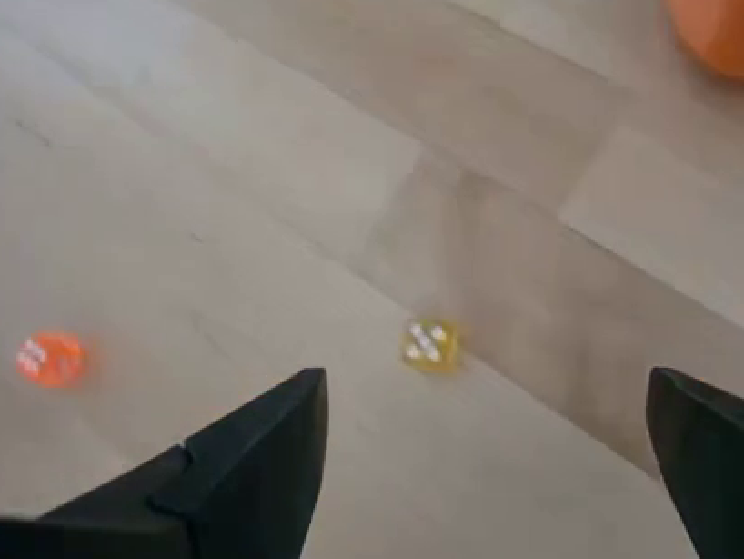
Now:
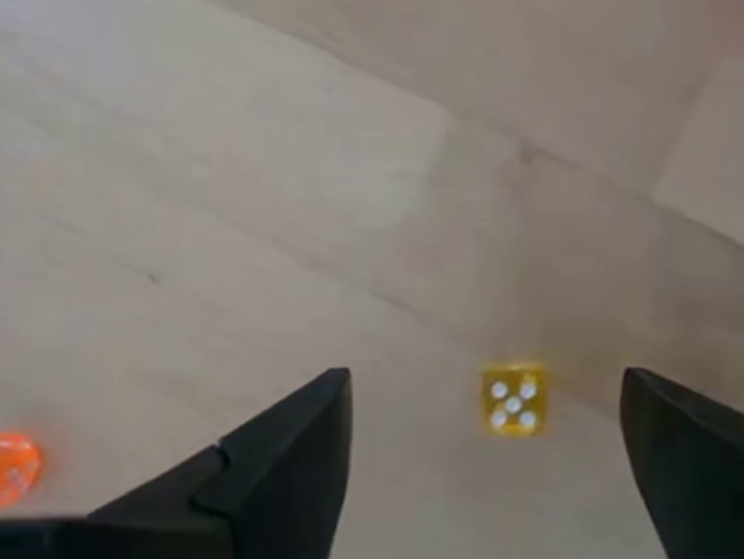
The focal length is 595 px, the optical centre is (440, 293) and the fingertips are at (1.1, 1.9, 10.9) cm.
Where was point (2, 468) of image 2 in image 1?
[54, 356]
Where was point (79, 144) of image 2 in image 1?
[167, 141]
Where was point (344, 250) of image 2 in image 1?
[334, 235]
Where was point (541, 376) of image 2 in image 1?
[453, 330]
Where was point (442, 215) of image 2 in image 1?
[408, 216]
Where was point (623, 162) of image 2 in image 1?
[543, 193]
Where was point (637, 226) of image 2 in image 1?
[548, 240]
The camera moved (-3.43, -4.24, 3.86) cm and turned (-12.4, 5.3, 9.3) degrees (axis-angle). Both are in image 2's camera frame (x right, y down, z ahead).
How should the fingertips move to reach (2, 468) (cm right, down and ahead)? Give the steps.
Match in image 1: (54, 356)
Lens distortion: small
Without the rotation = (54, 356) rotated by (12.4, -5.3, -9.3) degrees = (-18, 297)
Parallax in y = 297 - 468 = -171 px
Pixels from centre = 297 - 293 = 4 px
Depth = (focal length * move down - pixels from centre * move ahead) / parallax = (595 * (-4.24) - 4 * 3.86) / (-171) = (-2522.8 - 15.44) / (-171) = -2538.24 / (-171) = 14.8 cm
Right of the camera = (x - centre x) * depth / focal length = (2 - 440) * 14.8 / 595 = -10.9 cm
Down from the camera = (y - centre y) * depth / focal length = (468 - 293) * 14.8 / 595 = 4.4 cm
From the fingertips = (right, down, depth) - fingertips = (-10.9, 4.4, 14.8) - (1.1, 1.9, 10.9) = (-12.0, 2.5, 3.9) cm
Would the fingertips close on that exact spot? no
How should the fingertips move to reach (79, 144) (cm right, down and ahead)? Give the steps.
Match in image 1: (167, 141)
Lens distortion: small
Without the rotation = (167, 141) rotated by (12.4, -5.3, -9.3) degrees = (37, 41)
Parallax in y = 41 - 144 = -103 px
Pixels from centre = 41 - 293 = -252 px
Depth = (focal length * move down - pixels from centre * move ahead) / parallax = (595 * (-4.24) - (-252) * 3.86) / (-103) = (-2522.8 - (-972.72)) / (-103) = -1550.08 / (-103) = 15.0 cm
Right of the camera = (x - centre x) * depth / focal length = (79 - 440) * 15.0 / 595 = -9.1 cm
Down from the camera = (y - centre y) * depth / focal length = (144 - 293) * 15.0 / 595 = -3.8 cm
From the fingertips = (right, down, depth) - fingertips = (-9.1, -3.8, 15.0) - (1.1, 1.9, 10.9) = (-10.2, -5.7, 4.1) cm
Would the fingertips close on that exact spot? no
